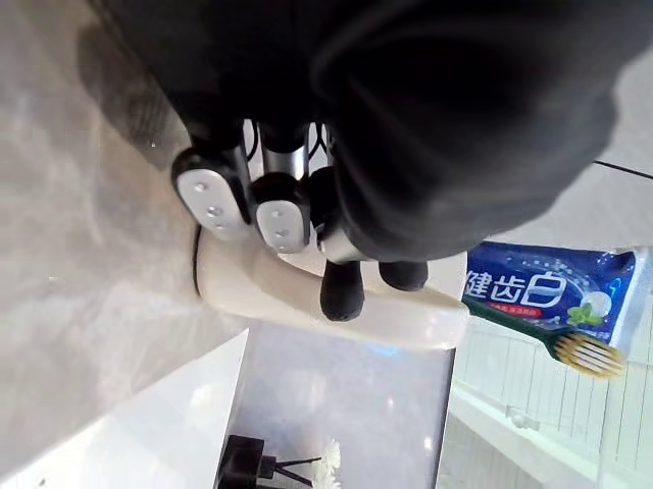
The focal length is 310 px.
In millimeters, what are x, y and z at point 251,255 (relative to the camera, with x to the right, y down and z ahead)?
(-46, 1, 167)

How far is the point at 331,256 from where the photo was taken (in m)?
0.105

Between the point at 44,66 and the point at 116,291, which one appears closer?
the point at 44,66

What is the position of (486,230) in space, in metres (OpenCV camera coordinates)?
(0.035, -0.005, 0.071)

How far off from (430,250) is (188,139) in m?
0.107

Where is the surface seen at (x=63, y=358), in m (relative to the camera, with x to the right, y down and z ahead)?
(-0.086, 0.033, 0.096)

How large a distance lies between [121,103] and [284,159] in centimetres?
5.1

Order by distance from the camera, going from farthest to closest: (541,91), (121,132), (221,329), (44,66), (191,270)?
(221,329), (191,270), (121,132), (44,66), (541,91)

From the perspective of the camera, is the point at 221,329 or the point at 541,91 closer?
the point at 541,91

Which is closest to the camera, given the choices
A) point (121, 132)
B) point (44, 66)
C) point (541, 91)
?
point (541, 91)

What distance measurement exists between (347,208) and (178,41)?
0.159 feet

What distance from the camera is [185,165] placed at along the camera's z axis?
0.279 ft

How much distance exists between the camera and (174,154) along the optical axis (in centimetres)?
12.2

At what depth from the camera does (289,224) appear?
0.329 ft

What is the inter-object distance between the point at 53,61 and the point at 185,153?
33 millimetres

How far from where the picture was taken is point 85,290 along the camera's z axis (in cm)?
10.0

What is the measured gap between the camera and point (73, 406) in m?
0.107

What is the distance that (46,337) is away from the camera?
0.087 meters

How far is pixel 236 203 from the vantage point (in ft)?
0.322

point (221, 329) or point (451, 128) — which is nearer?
point (451, 128)

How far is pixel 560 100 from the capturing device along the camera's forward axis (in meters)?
0.047

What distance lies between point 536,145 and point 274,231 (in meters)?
0.077

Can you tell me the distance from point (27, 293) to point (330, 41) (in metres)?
0.097
